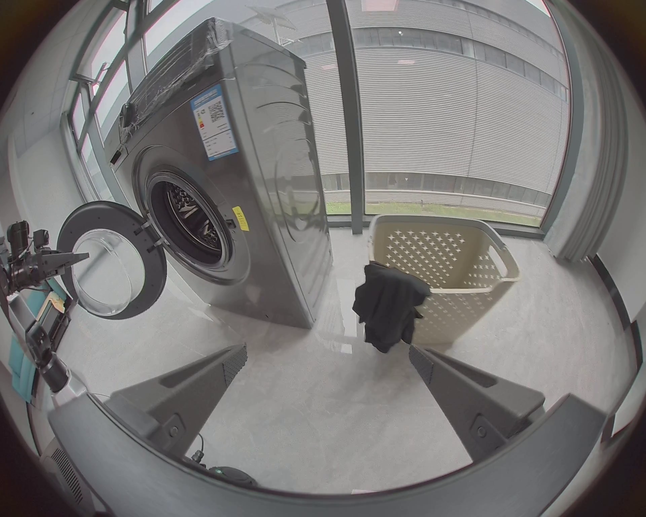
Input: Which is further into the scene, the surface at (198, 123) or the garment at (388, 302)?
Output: the garment at (388, 302)
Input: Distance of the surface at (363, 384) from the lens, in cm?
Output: 45.9 centimeters
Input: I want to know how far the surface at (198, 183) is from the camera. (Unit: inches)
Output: 11.5 inches
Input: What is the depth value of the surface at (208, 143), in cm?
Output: 22.0 centimeters
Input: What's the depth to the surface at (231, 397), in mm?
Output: 455 millimeters
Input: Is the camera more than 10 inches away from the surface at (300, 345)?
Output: yes
